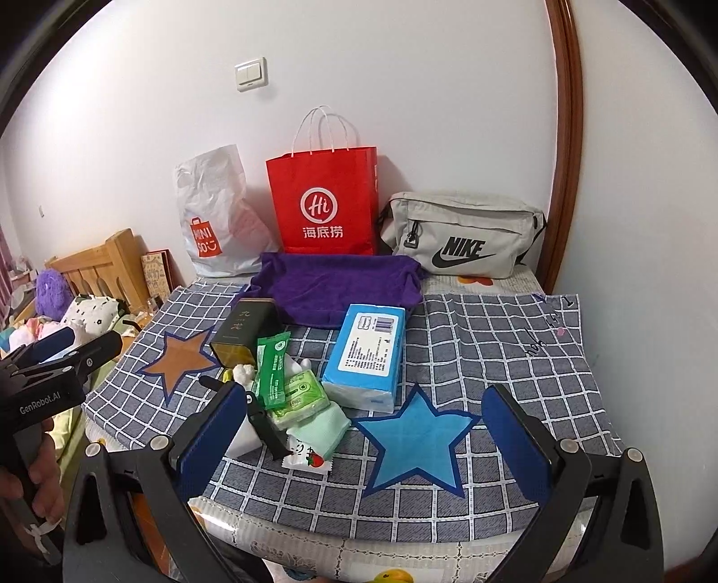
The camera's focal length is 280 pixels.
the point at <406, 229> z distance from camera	60cm
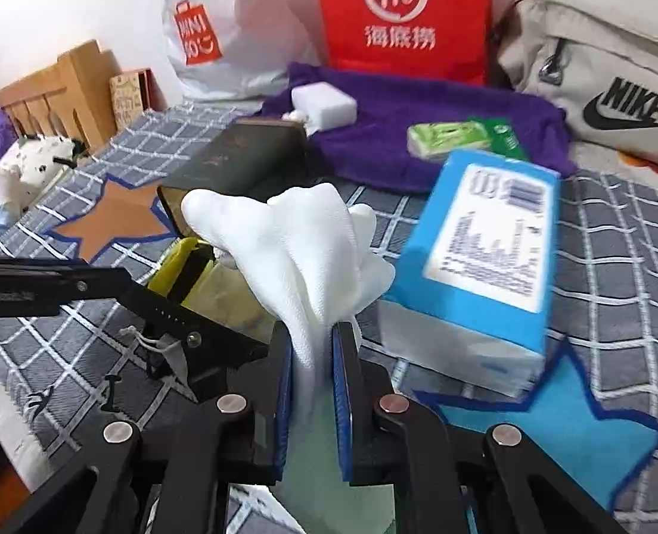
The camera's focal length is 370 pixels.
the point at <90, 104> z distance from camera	77cm
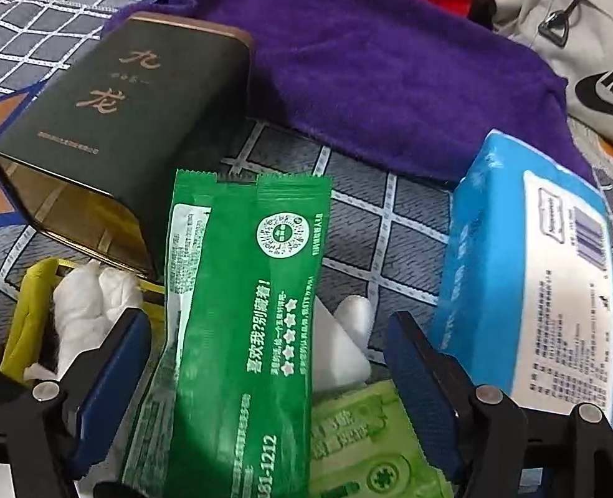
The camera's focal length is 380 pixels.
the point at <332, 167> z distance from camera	21cm
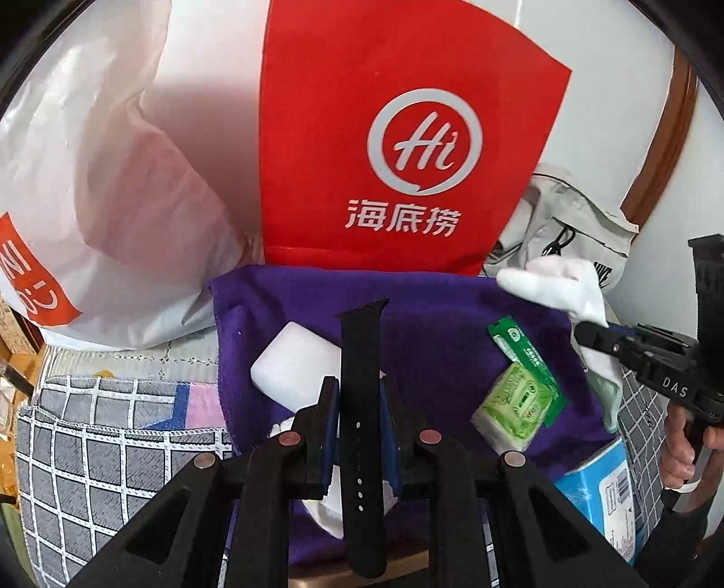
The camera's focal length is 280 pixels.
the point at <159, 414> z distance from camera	16cm
